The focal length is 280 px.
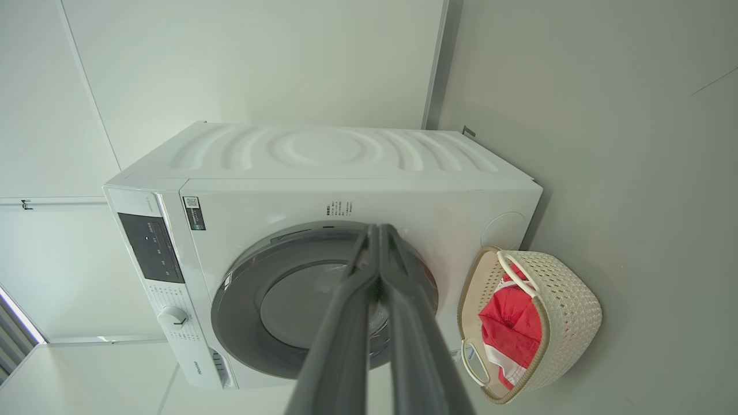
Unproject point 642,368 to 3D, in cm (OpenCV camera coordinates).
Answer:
(39.6, 19.8, 38.3)

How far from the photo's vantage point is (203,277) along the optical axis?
50.3 cm

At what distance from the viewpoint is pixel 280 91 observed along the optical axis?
3.007ft

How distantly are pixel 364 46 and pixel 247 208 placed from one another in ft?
2.332

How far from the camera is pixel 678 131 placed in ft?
1.063

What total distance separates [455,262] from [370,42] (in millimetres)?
750

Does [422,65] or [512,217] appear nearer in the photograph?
[512,217]

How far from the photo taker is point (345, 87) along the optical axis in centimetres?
94.8

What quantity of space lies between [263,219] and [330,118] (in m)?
0.616

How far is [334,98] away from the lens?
96.0 centimetres

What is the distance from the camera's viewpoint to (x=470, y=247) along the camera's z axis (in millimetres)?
590

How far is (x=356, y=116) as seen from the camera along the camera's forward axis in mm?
1004

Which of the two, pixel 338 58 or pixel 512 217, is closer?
pixel 512 217

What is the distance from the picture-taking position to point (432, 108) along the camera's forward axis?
1.035 m

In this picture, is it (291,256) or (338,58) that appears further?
(338,58)

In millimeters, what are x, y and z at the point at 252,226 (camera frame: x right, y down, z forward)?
(-211, -8, 511)

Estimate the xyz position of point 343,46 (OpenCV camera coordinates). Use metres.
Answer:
(-0.078, -0.585, 0.881)

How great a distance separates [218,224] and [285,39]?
0.671m

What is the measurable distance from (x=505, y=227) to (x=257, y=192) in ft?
1.556

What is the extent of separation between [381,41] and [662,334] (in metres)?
0.987

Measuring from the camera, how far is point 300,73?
2.948 ft
